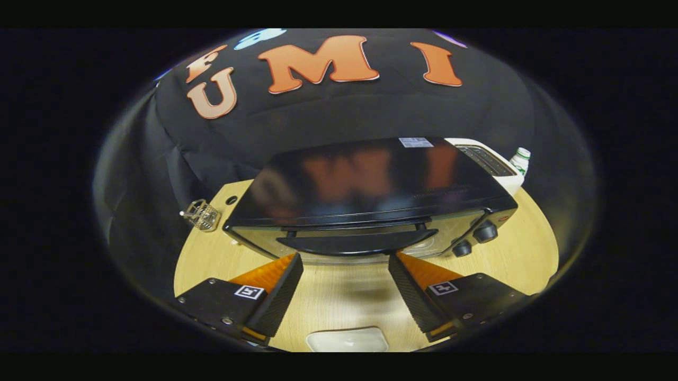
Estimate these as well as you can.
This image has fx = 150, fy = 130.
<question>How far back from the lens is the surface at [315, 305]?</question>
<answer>approx. 227 millimetres</answer>
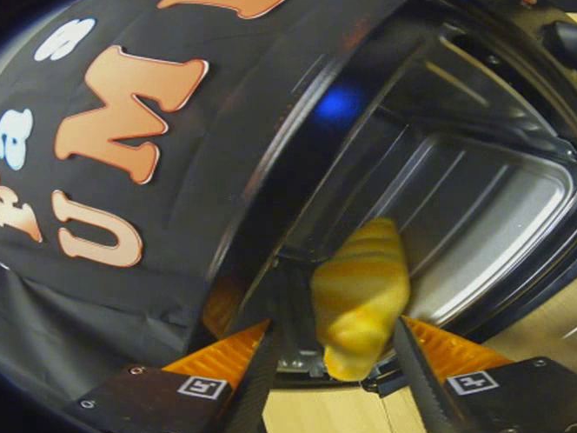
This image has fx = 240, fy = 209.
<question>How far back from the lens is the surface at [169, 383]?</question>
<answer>approx. 64 millimetres</answer>
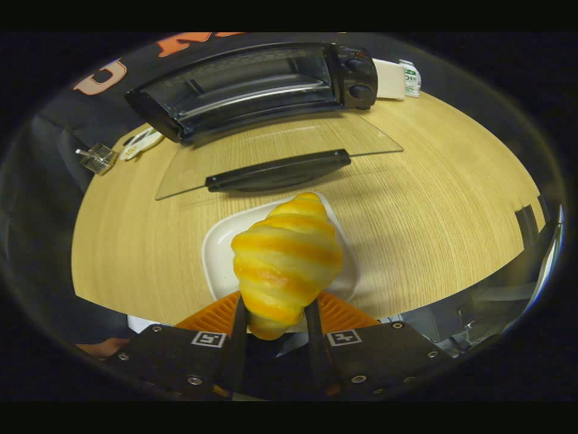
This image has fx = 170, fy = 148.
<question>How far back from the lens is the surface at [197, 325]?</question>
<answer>approx. 72 millimetres</answer>
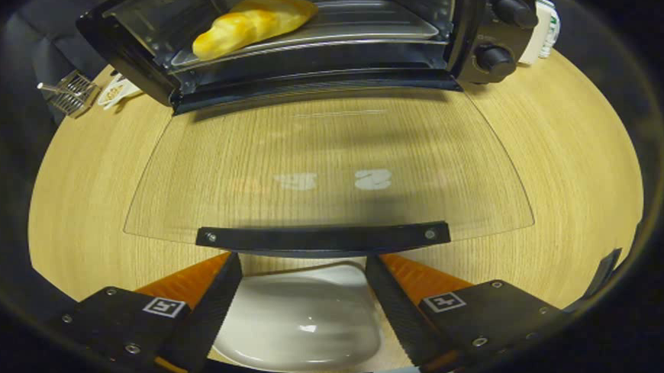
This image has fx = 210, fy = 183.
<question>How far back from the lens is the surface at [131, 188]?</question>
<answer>approx. 175 millimetres</answer>
